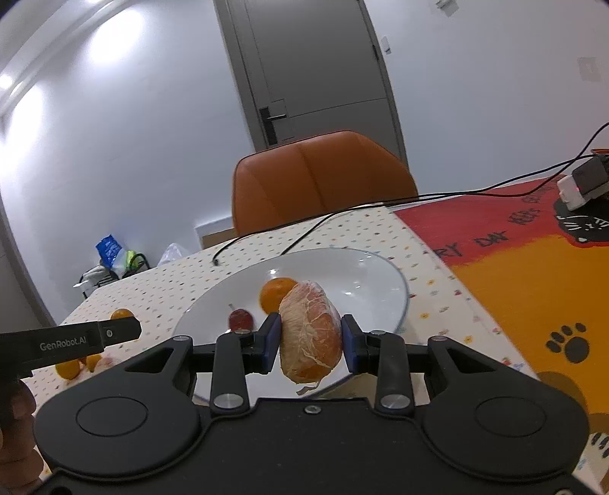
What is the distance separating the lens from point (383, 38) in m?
1.266

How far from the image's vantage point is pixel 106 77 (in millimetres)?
1283

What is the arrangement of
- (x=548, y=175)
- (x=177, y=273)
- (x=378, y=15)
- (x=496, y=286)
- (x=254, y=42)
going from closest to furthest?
1. (x=496, y=286)
2. (x=177, y=273)
3. (x=548, y=175)
4. (x=378, y=15)
5. (x=254, y=42)

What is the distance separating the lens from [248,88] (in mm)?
1449

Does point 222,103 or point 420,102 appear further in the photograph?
point 222,103

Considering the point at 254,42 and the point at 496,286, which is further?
the point at 254,42

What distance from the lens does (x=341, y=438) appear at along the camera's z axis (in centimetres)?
4.7

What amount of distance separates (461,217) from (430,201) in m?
0.098

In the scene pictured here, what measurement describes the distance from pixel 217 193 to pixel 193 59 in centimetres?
89.7

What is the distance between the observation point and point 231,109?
1.495 metres

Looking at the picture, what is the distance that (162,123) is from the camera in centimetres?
148.0

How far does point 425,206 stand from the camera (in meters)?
0.463

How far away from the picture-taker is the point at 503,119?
2.240ft

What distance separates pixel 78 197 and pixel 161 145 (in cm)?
86.7

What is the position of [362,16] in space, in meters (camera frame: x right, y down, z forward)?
(0.302, -1.458, 1.293)

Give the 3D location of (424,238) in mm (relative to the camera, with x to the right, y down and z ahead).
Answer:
(150, -19, 365)

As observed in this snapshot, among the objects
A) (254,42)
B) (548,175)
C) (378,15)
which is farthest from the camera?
(254,42)

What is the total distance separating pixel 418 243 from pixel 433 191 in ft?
4.071

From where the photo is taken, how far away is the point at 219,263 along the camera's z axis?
1.536ft

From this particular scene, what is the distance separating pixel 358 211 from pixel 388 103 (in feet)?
4.429

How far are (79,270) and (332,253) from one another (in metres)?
2.501

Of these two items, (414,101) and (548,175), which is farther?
(414,101)

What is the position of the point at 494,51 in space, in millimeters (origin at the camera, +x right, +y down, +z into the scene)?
(549, -607, 564)
